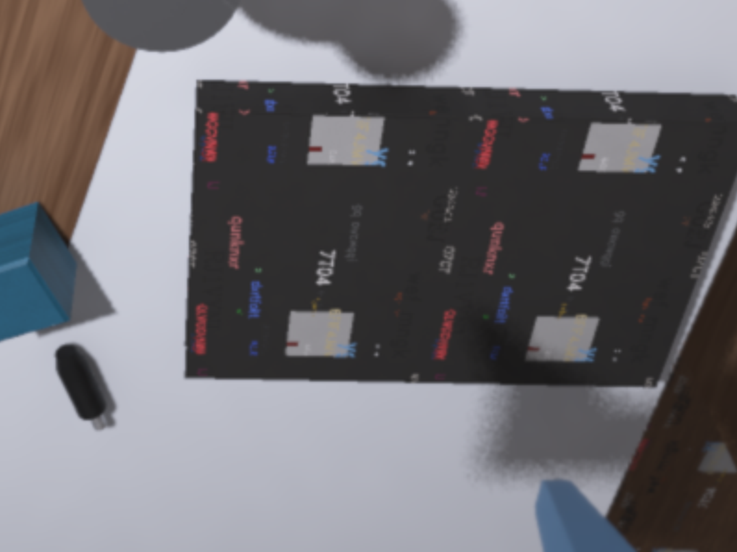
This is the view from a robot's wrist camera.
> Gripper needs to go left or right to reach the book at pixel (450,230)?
right
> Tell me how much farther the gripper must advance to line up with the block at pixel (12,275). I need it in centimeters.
19.9 cm
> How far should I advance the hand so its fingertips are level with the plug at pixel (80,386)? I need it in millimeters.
218 mm
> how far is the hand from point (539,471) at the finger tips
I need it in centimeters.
39.7 cm
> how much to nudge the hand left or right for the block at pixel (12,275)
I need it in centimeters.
left 5.4 cm
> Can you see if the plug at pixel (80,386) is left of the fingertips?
yes
